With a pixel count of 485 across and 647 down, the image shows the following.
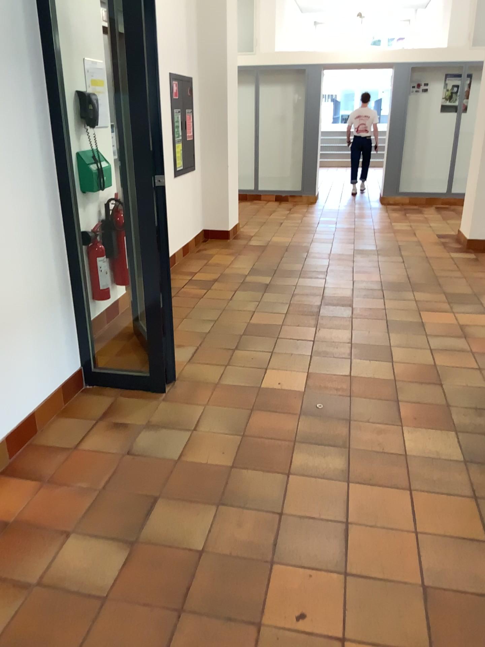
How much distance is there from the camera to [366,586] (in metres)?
1.76

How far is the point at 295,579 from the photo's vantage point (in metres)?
1.79

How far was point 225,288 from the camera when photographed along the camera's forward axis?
468 centimetres

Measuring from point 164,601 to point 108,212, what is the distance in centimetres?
265

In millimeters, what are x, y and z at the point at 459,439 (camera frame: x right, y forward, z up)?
(1033, 2543, -584)

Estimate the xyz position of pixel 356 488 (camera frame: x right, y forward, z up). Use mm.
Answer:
(475, 2225, -710)

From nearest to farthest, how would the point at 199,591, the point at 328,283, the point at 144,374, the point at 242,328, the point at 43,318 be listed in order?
the point at 199,591
the point at 43,318
the point at 144,374
the point at 242,328
the point at 328,283

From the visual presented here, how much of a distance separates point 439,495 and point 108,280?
256 cm

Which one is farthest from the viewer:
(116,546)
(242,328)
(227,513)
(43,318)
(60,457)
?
(242,328)

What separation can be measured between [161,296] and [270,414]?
1.14 m

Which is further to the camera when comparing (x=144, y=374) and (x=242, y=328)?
(x=242, y=328)

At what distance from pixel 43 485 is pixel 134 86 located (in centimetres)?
181

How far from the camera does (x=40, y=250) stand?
2.56 m

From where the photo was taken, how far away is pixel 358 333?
3758mm

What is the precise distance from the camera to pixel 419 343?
3588mm

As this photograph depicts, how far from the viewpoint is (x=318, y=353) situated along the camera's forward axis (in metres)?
3.45

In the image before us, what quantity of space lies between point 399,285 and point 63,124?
3155mm

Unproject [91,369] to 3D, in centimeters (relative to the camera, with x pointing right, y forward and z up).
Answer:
(-88, 315, -31)

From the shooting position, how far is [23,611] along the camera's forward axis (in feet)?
5.50

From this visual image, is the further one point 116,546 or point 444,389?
point 444,389

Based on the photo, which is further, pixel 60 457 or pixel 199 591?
pixel 60 457

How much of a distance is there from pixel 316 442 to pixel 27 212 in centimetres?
170

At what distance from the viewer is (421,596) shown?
1.73 meters
